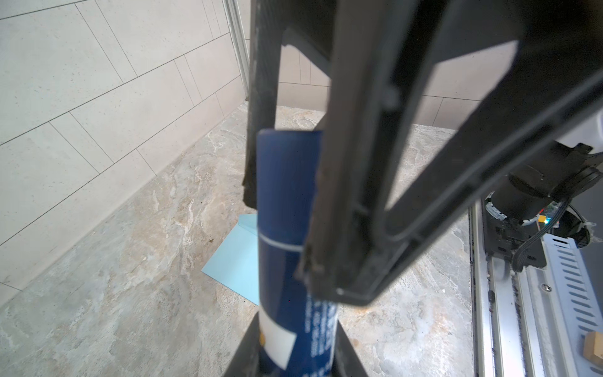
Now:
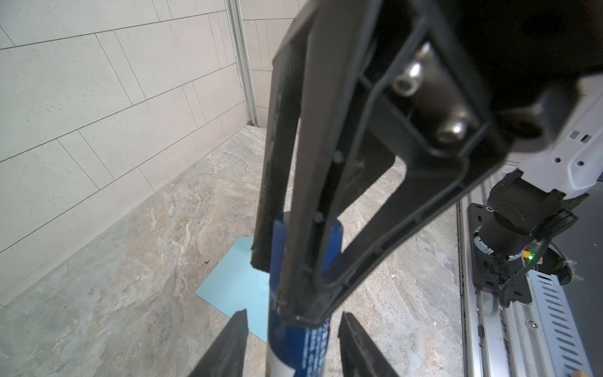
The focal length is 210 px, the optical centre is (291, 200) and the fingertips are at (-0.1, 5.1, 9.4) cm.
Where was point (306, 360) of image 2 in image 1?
[310, 320]
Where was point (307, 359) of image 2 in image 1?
[311, 318]
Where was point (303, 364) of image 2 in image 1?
[307, 326]
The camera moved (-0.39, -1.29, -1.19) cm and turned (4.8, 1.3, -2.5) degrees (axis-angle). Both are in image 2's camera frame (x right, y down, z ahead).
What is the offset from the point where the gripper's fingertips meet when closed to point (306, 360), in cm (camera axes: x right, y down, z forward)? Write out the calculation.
Same point in image 1: (310, 320)
Lens distortion: small, but non-square pixels can throw off triangulation
Depth by eye ≈ 8.4 cm
Right of the camera ≈ 0.6 cm
Down from the camera ≈ 6.0 cm
Offset = (right, down, depth) - fingertips = (0.6, 6.0, 8.4) - (-0.1, 5.1, 9.4) = (0.7, 0.9, -1.0) cm
Would the fingertips close on that exact spot? yes
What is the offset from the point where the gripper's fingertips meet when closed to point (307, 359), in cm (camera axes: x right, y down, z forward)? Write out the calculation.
Same point in image 1: (311, 318)
Lens distortion: small, but non-square pixels can throw off triangulation
Depth by eye ≈ 8.4 cm
Right of the camera ≈ 0.7 cm
Down from the camera ≈ 5.9 cm
Offset = (right, down, depth) - fingertips = (0.7, 5.9, 8.4) - (-0.1, 5.1, 9.4) = (0.8, 0.8, -1.0) cm
Would the fingertips close on that exact spot? yes
